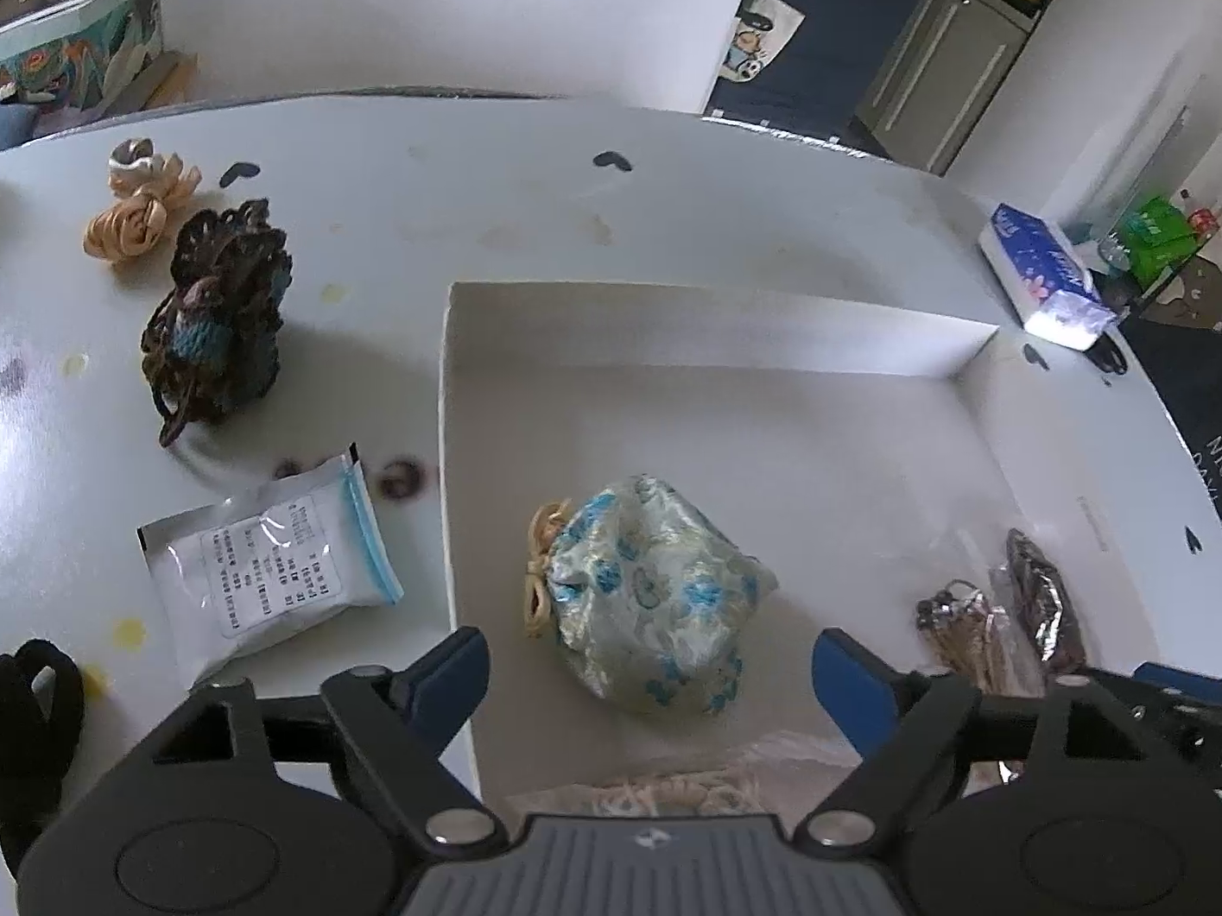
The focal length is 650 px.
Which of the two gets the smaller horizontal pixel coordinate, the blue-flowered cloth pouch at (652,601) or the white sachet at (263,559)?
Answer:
the white sachet
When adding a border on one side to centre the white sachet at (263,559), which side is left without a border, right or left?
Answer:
right
